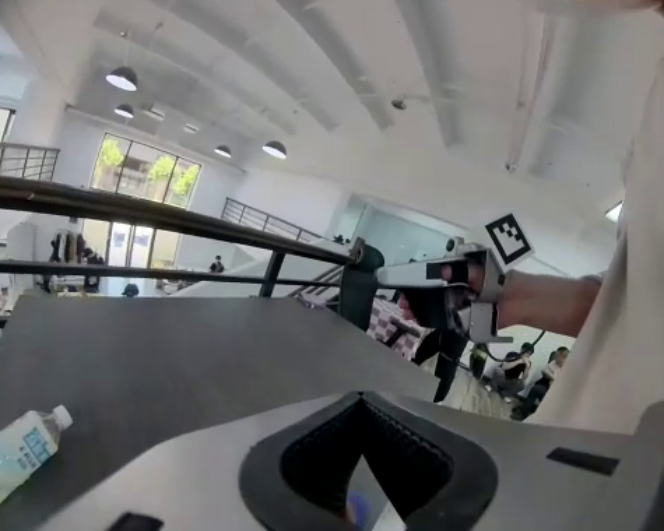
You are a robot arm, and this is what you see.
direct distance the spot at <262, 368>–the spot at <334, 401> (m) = 0.479
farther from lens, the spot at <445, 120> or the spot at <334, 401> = spot at <445, 120>
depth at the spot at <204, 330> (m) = 0.547
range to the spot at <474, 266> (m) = 0.200
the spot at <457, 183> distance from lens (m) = 2.460
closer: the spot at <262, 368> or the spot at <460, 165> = spot at <262, 368>
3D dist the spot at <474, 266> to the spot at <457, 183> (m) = 2.935
